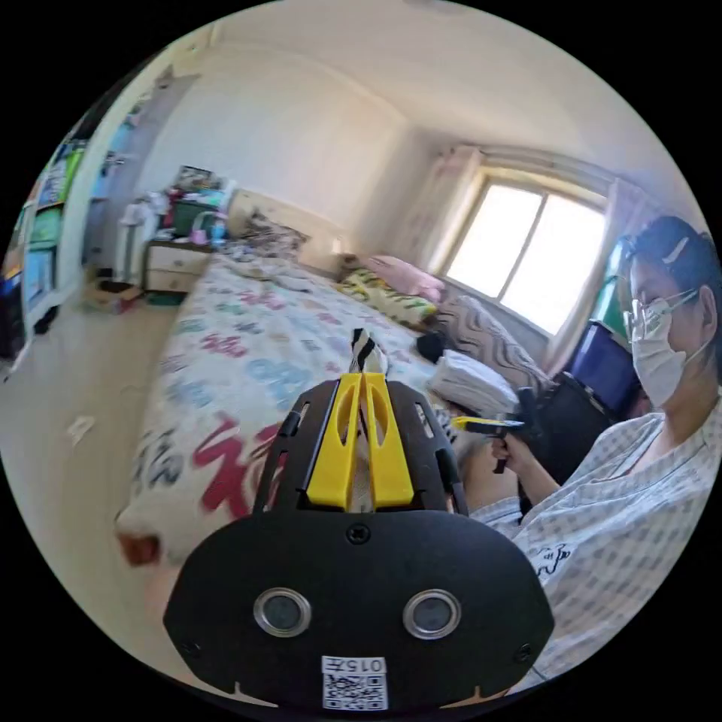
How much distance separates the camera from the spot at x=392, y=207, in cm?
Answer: approximately 220.1 cm
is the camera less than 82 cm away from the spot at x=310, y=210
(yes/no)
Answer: no
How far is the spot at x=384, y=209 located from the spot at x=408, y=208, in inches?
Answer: approximately 11.5 in
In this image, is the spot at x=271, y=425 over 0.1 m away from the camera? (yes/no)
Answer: yes
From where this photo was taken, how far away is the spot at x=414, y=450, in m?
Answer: approximately 0.075 m
